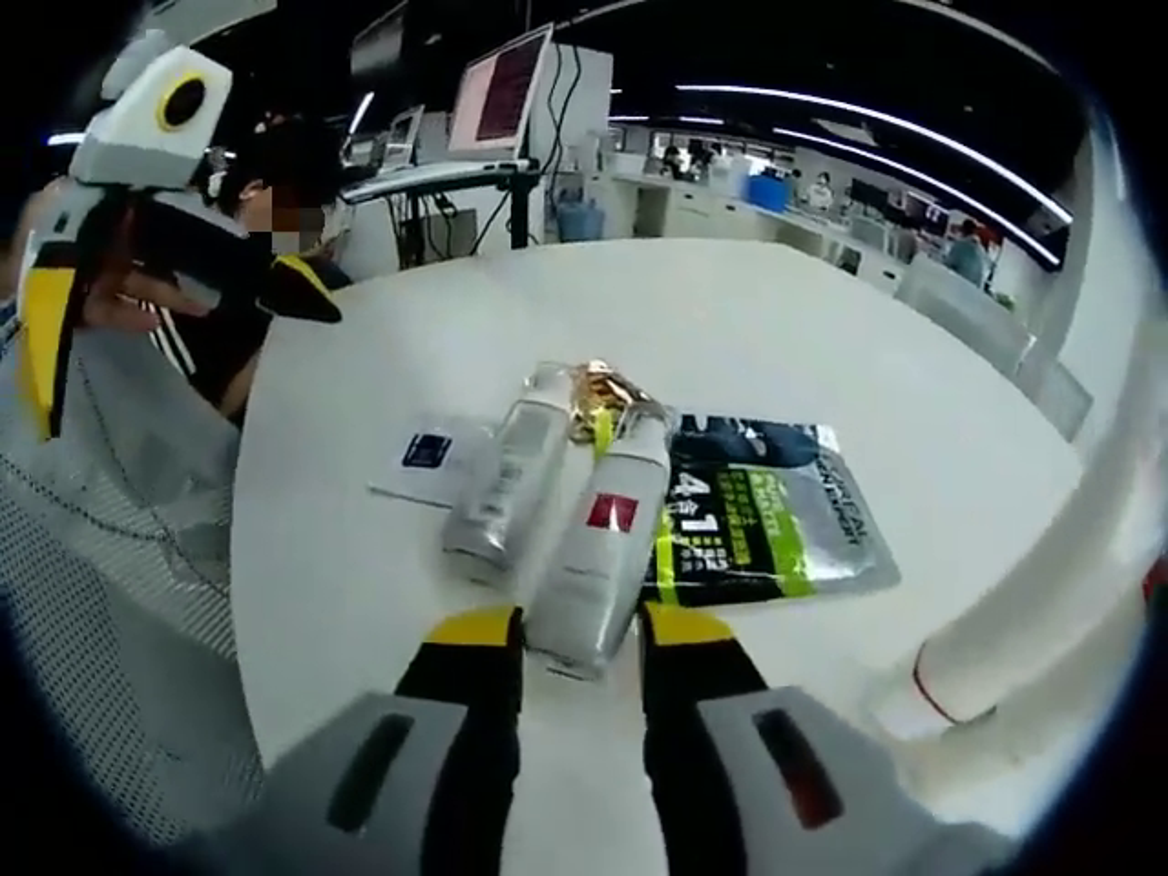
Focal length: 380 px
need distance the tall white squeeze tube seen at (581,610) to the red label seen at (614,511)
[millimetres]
My estimate is 39 mm.
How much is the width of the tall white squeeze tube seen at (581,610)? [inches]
I'd say 1.1 in.
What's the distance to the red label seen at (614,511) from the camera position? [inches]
That's 5.1 in.
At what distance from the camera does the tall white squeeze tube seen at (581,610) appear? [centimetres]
It's 10.1 cm away.
